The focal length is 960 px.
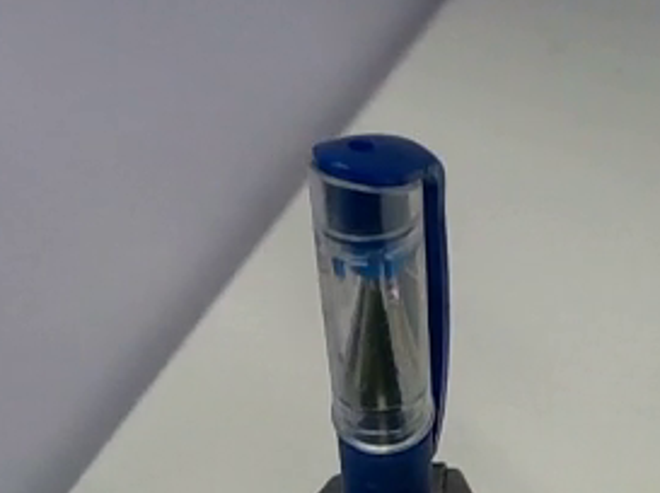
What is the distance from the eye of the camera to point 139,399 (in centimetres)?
71.1

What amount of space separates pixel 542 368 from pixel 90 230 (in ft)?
1.073

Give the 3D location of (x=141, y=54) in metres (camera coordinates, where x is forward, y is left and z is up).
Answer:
(0.632, 0.116, 0.118)

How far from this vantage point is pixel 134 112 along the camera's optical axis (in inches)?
25.27

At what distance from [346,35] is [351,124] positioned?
62mm

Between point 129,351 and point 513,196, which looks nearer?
point 513,196

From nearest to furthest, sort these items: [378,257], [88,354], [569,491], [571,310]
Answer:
[378,257], [569,491], [571,310], [88,354]

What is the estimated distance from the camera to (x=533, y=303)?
49.6cm

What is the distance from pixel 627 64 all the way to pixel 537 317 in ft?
0.546

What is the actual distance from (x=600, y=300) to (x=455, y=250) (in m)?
0.108

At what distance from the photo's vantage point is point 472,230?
555mm

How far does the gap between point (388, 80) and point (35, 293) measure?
10.98 inches

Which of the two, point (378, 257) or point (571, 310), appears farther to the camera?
point (571, 310)

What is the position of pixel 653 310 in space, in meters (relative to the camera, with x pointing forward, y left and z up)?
(0.446, -0.155, -0.030)

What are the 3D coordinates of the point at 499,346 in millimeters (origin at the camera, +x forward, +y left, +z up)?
(495, -89, -53)

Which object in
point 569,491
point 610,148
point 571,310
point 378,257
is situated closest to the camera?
point 378,257

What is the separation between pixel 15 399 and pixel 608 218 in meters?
0.413

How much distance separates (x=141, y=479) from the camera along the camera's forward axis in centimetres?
62.3

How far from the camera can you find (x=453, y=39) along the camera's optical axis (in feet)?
2.195

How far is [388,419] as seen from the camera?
9.5 cm

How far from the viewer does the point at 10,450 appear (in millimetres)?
676

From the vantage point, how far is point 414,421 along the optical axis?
0.315 ft
